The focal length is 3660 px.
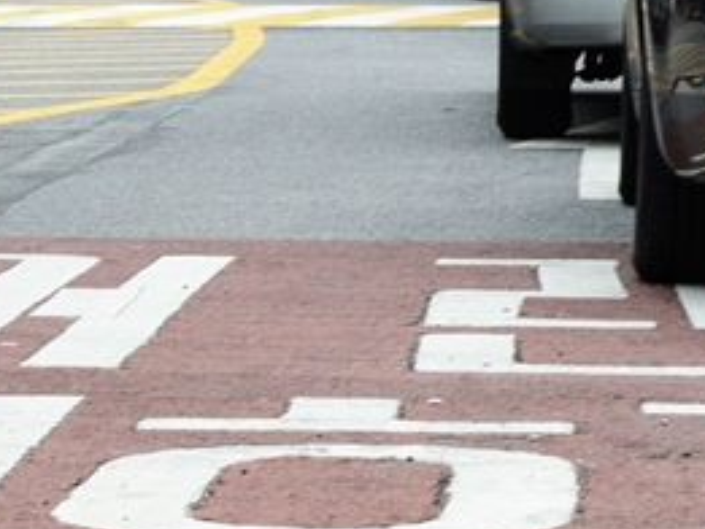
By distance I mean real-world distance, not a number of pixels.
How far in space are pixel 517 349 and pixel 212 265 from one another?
1717 mm

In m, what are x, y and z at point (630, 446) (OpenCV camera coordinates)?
(0.46, 0.30, 6.06)

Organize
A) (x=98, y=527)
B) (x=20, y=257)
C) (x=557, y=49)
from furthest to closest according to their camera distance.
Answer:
1. (x=557, y=49)
2. (x=20, y=257)
3. (x=98, y=527)

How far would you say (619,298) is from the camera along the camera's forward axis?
815 centimetres

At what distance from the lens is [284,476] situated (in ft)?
18.9

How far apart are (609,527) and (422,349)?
201cm

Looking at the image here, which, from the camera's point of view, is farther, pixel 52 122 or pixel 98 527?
pixel 52 122

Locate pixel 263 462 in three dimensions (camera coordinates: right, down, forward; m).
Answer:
(-0.14, 0.32, 5.90)

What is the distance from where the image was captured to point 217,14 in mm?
23570

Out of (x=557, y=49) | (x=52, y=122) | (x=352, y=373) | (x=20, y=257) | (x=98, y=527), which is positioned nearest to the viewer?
(x=98, y=527)

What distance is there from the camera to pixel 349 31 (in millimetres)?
20974

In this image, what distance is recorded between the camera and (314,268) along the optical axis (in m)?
8.80

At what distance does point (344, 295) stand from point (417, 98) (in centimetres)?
694

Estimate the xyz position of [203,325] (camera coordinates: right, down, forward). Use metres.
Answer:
(-0.31, 0.13, 7.74)

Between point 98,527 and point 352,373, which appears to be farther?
point 352,373

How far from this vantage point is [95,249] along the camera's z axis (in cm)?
932

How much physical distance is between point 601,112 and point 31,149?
2.63 m

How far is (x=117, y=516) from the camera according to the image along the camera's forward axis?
17.8ft

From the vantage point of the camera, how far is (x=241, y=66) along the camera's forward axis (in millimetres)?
17728

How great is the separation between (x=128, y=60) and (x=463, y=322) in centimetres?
1095

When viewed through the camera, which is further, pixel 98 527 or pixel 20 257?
pixel 20 257

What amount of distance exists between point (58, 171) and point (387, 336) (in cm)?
445

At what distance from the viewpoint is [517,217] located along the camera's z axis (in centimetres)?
1011
